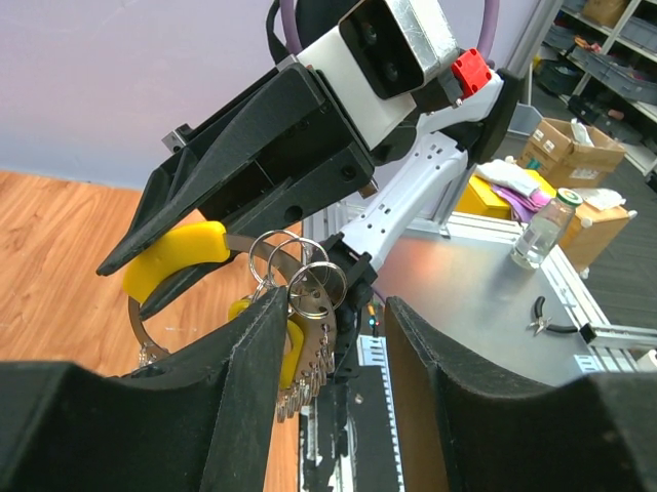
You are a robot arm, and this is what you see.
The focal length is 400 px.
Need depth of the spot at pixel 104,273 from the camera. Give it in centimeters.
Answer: 16.1cm
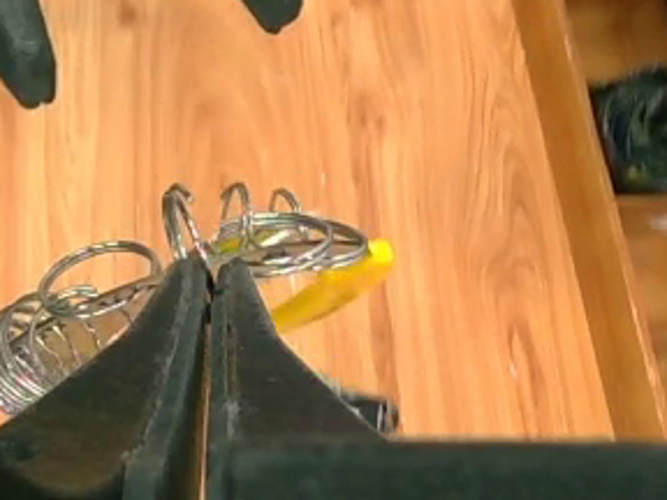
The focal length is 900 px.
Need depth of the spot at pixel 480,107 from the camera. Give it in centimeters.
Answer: 62.6cm
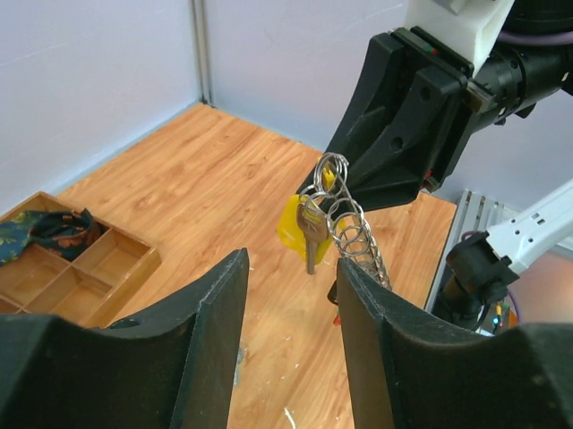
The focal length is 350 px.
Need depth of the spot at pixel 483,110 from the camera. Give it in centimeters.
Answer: 18.5cm
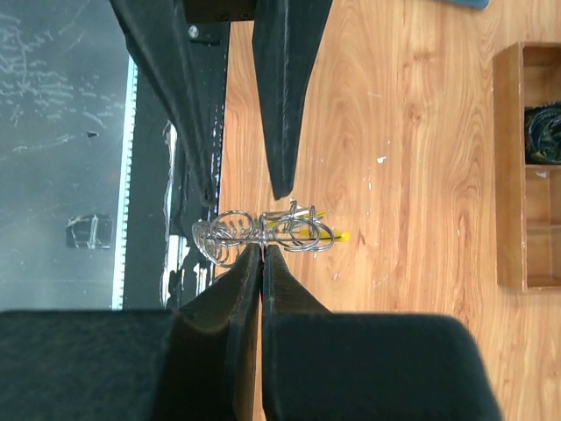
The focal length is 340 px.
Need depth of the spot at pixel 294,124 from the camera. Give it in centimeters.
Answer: 11.4cm
